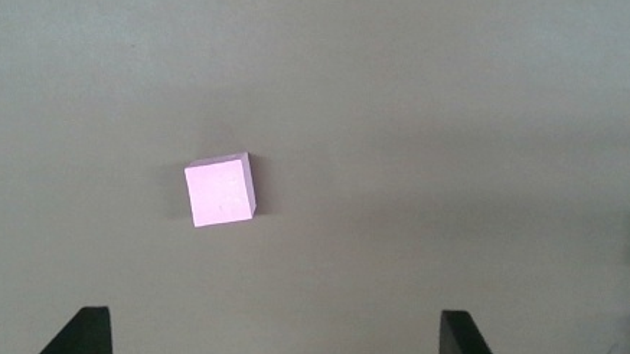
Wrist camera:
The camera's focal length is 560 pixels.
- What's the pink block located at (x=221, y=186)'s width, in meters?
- 0.063 m
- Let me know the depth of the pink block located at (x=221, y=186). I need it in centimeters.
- 56.8 cm
